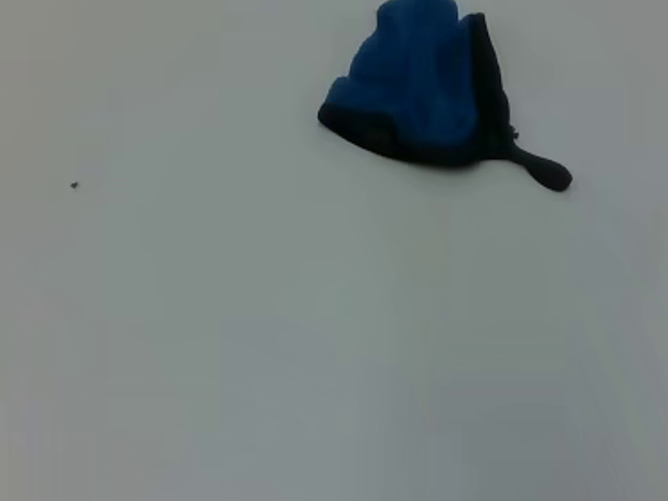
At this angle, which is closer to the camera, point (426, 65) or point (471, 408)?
point (471, 408)

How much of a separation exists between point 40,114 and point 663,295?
355 mm

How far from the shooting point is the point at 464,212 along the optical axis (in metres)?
0.578

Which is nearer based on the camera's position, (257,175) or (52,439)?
(52,439)

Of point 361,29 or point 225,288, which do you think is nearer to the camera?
point 225,288

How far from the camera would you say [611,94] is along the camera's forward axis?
0.624m

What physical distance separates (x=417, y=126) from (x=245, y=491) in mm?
221

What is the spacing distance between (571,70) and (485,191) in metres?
0.103

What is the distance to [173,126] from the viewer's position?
24.40 inches

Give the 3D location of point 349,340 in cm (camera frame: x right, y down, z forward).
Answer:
(0.8, 4.4, 53.5)

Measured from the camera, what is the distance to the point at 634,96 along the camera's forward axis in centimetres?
62.3

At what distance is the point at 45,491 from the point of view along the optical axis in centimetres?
49.5

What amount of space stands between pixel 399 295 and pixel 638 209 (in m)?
0.136

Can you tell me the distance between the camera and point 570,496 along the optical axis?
1.590ft

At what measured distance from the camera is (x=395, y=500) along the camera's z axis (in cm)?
48.6

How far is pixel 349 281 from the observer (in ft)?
1.823

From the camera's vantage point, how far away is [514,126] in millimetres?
613

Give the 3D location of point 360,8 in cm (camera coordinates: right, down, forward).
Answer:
(1.6, -14.7, 67.1)

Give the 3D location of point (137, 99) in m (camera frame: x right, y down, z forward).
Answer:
(-0.113, -0.087, 0.632)

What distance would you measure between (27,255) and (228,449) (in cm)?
15.8

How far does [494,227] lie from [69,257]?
8.76 inches
